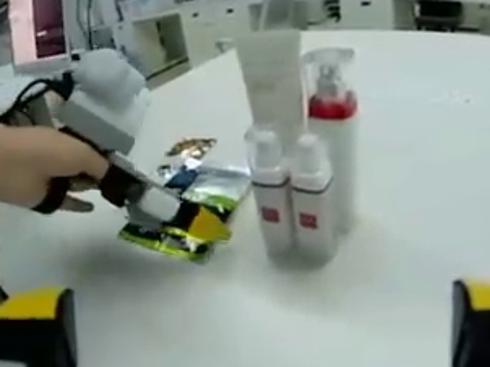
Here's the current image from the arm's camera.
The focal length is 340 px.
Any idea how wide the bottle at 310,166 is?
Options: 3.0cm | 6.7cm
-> 3.0cm
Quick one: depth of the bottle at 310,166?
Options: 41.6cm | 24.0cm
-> 24.0cm
